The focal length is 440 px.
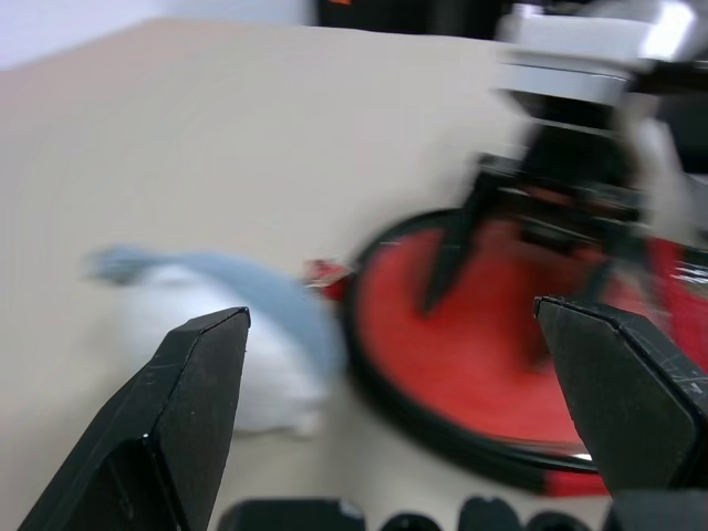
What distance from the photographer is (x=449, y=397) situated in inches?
7.17

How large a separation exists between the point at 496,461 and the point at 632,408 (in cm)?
10.6

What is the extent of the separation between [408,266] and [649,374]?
0.172 metres

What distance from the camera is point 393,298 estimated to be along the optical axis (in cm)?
22.1

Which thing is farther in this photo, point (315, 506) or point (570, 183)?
point (570, 183)

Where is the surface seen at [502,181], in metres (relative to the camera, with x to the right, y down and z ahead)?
(0.068, -0.042, 0.202)

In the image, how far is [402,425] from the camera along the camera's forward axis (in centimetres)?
18.1

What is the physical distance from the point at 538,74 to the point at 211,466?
0.162 metres

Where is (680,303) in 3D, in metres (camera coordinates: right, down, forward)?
(0.161, 0.016, 0.212)

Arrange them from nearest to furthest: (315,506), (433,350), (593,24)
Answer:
(315,506) < (593,24) < (433,350)

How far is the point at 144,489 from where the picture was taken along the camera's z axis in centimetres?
6.1

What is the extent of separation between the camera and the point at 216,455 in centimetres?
7.9

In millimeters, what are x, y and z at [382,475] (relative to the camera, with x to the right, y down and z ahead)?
(10, 81, 172)

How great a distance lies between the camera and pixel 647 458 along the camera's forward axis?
0.221 ft

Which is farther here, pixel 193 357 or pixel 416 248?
pixel 416 248

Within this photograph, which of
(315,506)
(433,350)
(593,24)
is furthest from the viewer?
(433,350)

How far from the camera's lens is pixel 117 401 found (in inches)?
2.53

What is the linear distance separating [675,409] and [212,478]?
2.97 inches

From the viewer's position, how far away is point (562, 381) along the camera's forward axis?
0.310 ft

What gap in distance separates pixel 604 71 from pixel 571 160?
0.147 feet

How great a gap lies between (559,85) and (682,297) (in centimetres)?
13.7

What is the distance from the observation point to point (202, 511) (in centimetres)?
7.1
